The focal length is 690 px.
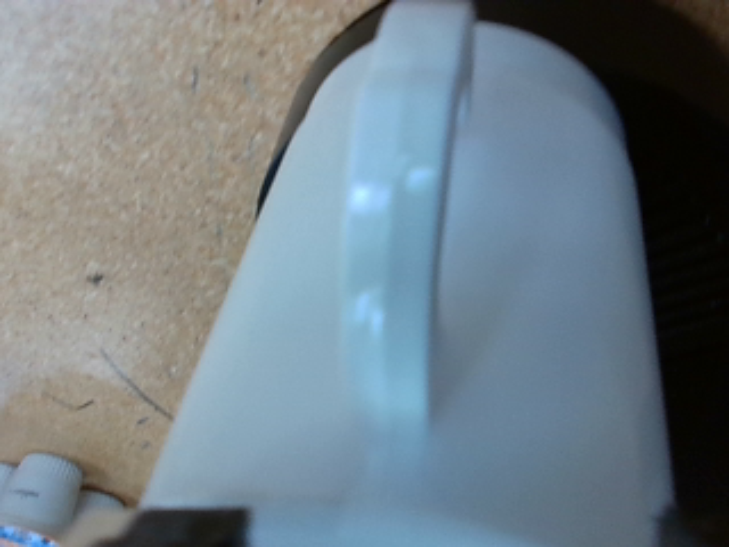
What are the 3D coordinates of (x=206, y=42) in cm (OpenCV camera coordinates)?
(-4.0, -5.4, 16.6)

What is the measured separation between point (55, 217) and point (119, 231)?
21 mm

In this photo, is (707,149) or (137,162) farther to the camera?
(137,162)

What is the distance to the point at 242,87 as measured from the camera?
17.4 centimetres

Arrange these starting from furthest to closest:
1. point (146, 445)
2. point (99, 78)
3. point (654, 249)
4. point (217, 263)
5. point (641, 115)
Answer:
point (146, 445)
point (217, 263)
point (99, 78)
point (654, 249)
point (641, 115)

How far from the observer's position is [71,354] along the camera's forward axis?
0.994 ft

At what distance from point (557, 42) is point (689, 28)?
0.035 meters

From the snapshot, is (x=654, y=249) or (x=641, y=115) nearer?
(x=641, y=115)

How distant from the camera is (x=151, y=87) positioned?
7.05 inches

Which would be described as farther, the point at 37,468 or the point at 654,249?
the point at 37,468

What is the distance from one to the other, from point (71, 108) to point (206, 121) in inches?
1.48

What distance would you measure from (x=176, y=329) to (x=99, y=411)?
4.16 inches

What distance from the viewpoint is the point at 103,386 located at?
323mm

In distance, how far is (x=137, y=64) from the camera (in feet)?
0.572

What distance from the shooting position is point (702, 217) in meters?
0.142

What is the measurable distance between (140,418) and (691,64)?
0.298 meters

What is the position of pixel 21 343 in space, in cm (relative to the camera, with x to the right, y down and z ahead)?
(-15.3, 3.0, 30.2)

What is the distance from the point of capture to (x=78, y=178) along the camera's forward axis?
0.694 ft

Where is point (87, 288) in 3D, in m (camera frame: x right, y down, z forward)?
(-0.107, 0.006, 0.259)

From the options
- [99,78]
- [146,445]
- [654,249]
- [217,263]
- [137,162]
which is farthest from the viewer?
[146,445]

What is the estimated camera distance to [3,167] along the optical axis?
0.699 ft

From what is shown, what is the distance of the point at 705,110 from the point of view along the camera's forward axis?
12.4 centimetres
